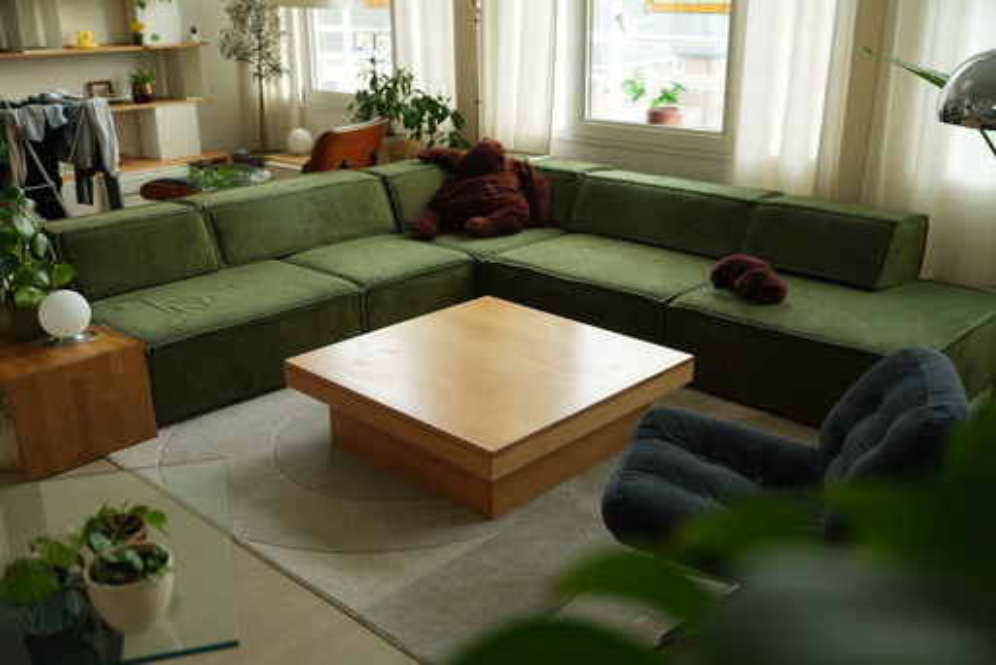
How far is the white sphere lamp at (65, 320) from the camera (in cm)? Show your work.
Edges: (37, 315), (92, 315)
Physical size ≈ 17.6 cm
Size in the image = 92 - 37 = 55 px
Focal length ≈ 950 px
Depth = focal length * physical size / size in the image = 950 * 17.6 / 55 = 304.0 cm
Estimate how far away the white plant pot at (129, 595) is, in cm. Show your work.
Edges: (128, 542), (128, 636)
Physical size ≈ 16.9 cm
Size in the image = 636 - 542 = 94 px
Depth = focal length * physical size / size in the image = 950 * 16.9 / 94 = 170.8 cm
